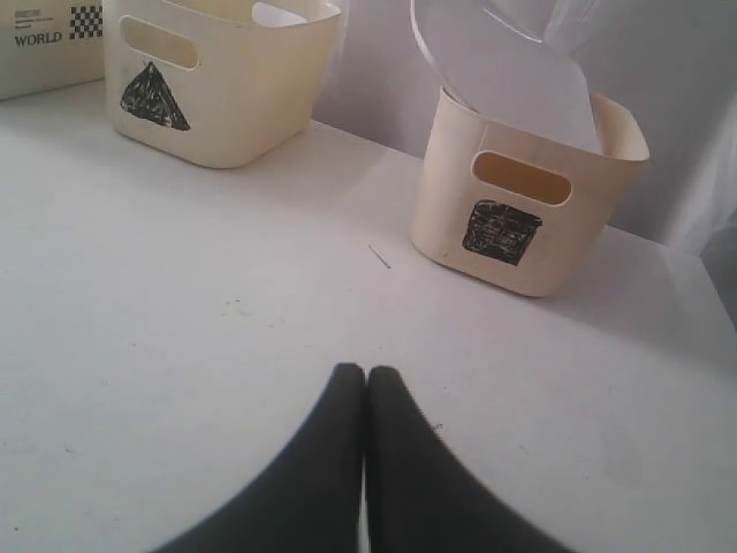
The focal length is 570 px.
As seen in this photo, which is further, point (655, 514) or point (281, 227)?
point (281, 227)

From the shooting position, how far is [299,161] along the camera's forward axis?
0.652 meters

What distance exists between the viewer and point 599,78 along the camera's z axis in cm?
69.6

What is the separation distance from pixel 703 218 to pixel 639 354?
359mm

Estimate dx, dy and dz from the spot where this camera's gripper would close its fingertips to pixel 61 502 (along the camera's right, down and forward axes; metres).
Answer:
(-0.142, 0.085, 0.147)

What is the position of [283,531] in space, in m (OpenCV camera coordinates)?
(-0.009, 0.030, 0.061)

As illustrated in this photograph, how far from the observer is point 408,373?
393 mm

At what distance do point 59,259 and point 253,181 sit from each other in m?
0.216

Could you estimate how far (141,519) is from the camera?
10.60 inches

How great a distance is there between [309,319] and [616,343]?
26.6 cm

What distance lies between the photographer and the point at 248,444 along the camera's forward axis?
1.037 ft

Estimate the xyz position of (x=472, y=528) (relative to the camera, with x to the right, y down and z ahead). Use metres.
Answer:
(0.012, 0.031, 0.064)

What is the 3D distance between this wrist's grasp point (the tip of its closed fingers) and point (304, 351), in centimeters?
27.3

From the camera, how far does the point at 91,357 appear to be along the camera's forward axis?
341 mm

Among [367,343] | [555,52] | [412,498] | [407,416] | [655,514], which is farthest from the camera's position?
[555,52]

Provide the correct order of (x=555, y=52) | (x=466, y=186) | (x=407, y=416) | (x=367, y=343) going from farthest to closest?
(x=555, y=52)
(x=466, y=186)
(x=367, y=343)
(x=407, y=416)

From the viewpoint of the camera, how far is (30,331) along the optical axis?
34.7cm

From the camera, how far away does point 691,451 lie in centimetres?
39.5

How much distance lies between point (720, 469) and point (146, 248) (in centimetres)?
44.0

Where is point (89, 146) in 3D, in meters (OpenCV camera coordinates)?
(-0.272, -0.103, 0.562)

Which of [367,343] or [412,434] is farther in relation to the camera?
[367,343]

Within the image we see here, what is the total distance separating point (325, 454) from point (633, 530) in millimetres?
321

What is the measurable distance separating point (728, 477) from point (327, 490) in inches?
16.27

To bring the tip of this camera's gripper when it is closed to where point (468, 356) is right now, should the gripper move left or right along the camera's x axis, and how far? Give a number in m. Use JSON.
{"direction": "right", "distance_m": 0.076}

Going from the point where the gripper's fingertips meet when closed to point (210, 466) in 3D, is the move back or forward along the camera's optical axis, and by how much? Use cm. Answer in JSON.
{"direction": "forward", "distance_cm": 18.0}

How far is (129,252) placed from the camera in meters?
0.436
